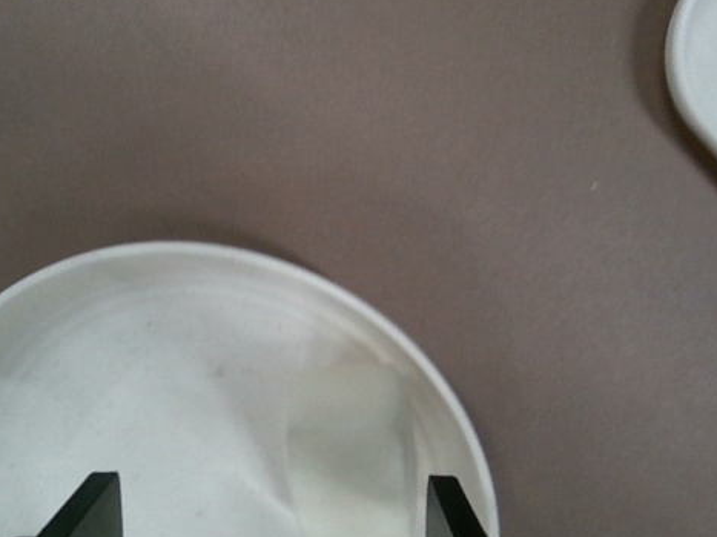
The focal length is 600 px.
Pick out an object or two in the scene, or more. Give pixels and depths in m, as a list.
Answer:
- plate (122, 378): 0.194 m
- small pale bun (347, 470): 0.193 m

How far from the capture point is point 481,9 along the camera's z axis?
184 mm

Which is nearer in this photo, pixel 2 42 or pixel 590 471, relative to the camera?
pixel 2 42

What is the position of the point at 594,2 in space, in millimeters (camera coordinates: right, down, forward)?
(69, -79, 184)

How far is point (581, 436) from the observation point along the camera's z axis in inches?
7.95

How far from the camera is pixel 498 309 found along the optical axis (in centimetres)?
19.6

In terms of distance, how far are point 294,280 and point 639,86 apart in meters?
0.12

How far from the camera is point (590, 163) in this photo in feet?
0.62

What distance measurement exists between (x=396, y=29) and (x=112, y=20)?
89mm

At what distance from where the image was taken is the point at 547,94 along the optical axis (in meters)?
0.19

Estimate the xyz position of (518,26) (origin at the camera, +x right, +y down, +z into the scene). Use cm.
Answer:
(4.7, -7.2, 18.5)

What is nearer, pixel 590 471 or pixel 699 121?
pixel 699 121

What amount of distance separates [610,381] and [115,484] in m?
0.15

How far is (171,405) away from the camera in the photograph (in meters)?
0.20

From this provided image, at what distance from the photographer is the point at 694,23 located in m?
0.18

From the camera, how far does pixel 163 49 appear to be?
0.605 ft

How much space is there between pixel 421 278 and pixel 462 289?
0.01 meters
